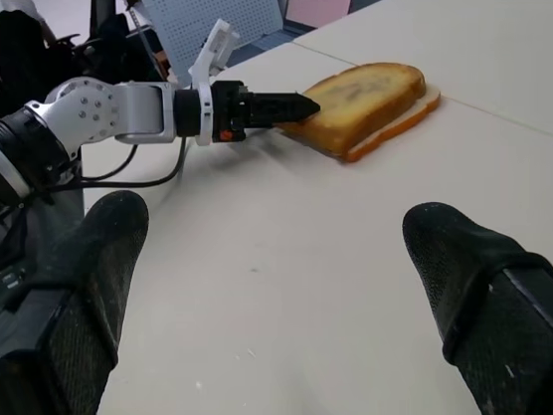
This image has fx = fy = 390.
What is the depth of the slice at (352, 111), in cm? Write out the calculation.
True size ≈ 13.3 cm
Edge pixels: (306, 140), (419, 71)
Size in pixels = √((419 − 306)² + (140 − 71)²) = 132 px
Depth = focal length × true size / size in pixels = 390 × 13.3 / 132 = 39.3 cm
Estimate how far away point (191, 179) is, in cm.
41.4
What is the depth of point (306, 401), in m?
0.204
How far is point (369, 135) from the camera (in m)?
0.367
